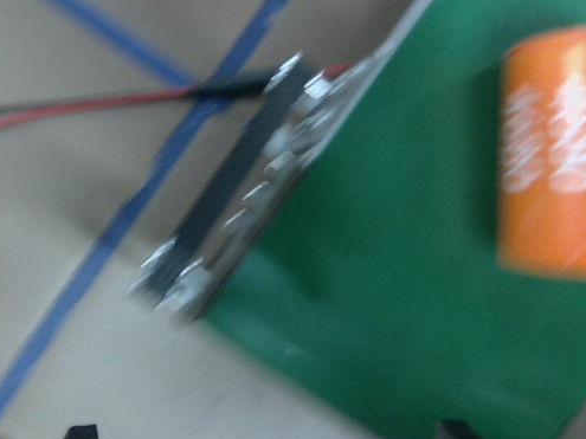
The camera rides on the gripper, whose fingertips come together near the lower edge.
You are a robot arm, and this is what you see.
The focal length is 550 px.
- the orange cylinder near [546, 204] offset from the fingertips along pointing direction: 0.051 metres
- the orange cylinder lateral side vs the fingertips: right
